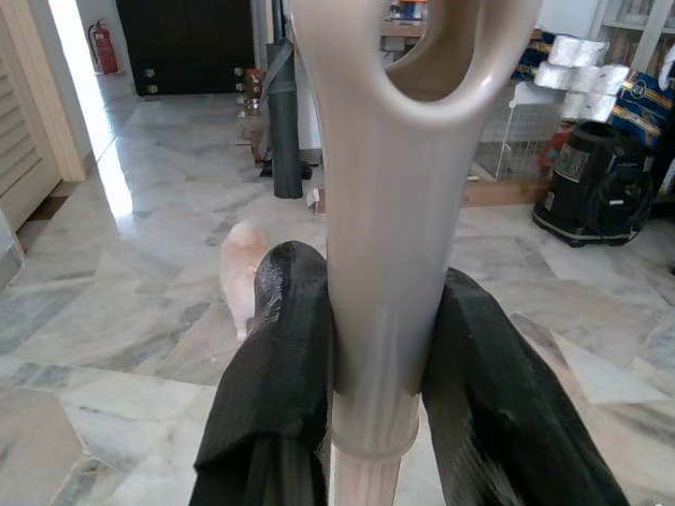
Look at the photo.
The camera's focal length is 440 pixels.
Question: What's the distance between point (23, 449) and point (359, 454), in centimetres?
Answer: about 110.5 cm

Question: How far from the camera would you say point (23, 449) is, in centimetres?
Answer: about 91.6 cm

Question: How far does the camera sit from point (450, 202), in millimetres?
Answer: about 66 mm

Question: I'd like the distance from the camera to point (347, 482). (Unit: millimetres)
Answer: about 114 mm

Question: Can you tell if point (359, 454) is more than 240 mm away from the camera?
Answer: no

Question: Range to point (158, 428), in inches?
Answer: about 37.8 in

